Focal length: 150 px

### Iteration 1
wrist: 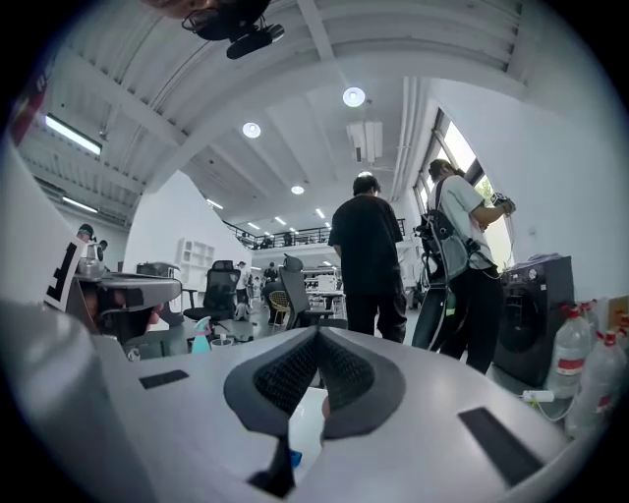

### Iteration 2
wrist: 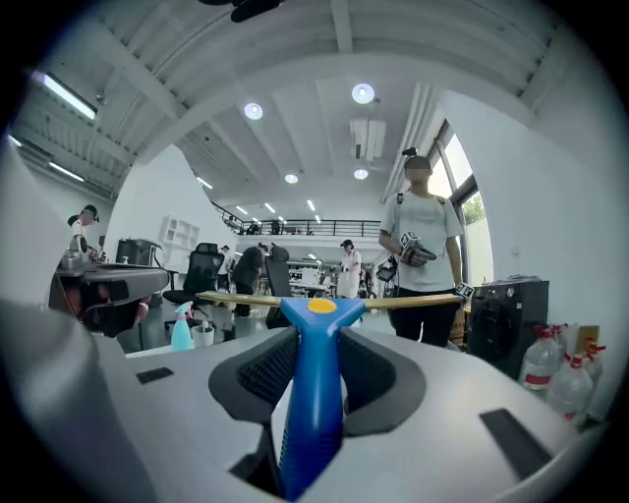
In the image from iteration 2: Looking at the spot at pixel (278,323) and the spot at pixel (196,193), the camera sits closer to the spot at pixel (278,323).
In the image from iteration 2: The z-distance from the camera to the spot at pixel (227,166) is 5.9 meters.
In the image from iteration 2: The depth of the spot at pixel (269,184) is 7.2 meters.
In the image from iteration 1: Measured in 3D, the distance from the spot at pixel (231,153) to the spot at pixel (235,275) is 5.6 meters.
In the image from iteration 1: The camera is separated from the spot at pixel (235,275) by 2.0 meters.
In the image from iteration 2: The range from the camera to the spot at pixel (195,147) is 4.4 meters.
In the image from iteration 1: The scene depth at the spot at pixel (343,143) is 4.7 meters.
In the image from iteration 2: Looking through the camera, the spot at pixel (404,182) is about 4.8 meters away.
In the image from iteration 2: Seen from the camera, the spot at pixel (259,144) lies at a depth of 5.1 meters.
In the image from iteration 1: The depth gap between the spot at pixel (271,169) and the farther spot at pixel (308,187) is 1.2 meters.
